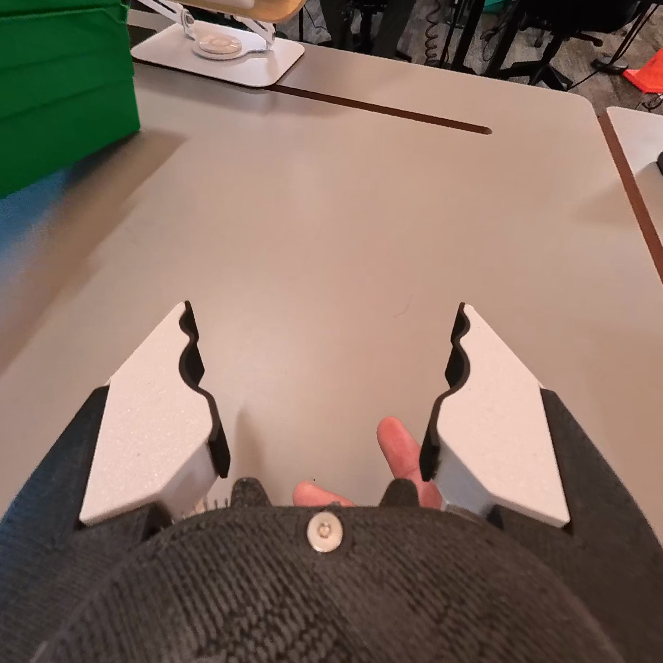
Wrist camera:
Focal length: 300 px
Point (209, 19) is more remote from the camera than point (270, 589) by 46.9 centimeters.
Relative to the camera, point (124, 187) sits at a depth of 29.1 centimeters.
The direct distance between point (270, 589) and point (425, 92) works out to 57.3 centimeters.
Point (631, 36) sits 219.1 centimeters from the camera.
